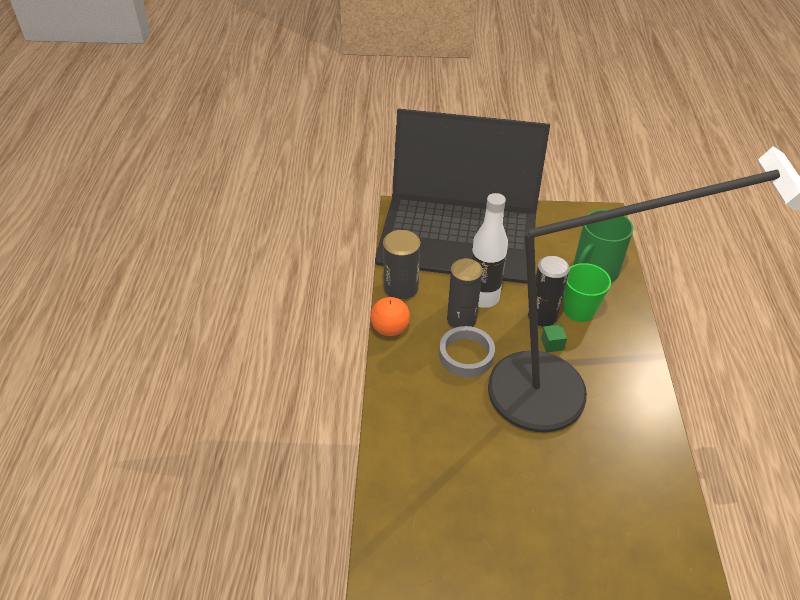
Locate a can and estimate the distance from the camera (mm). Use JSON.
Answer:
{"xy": [550, 288], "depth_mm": 1252}

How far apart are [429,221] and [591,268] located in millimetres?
353

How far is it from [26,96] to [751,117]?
289.4cm

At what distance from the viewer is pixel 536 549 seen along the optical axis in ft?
3.417

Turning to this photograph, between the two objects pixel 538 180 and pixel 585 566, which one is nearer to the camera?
pixel 585 566

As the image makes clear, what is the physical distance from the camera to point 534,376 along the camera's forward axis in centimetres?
118.8

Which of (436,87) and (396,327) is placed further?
(436,87)

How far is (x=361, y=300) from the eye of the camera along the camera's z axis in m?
2.210

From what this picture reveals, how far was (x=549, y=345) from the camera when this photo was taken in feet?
4.184

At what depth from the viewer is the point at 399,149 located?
151.2 centimetres

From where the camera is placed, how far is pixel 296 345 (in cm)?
208.7

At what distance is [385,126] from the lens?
2.846m

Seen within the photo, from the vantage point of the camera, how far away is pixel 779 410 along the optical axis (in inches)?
76.70

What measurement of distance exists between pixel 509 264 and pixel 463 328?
0.202m

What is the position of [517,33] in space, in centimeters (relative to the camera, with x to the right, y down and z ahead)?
(53.7, -121.9, 337.3)

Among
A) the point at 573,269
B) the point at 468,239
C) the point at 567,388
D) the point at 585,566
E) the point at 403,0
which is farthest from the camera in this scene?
the point at 403,0

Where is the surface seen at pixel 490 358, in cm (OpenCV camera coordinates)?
(15.3, 9.9, 124.8)

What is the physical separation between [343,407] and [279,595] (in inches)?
19.98
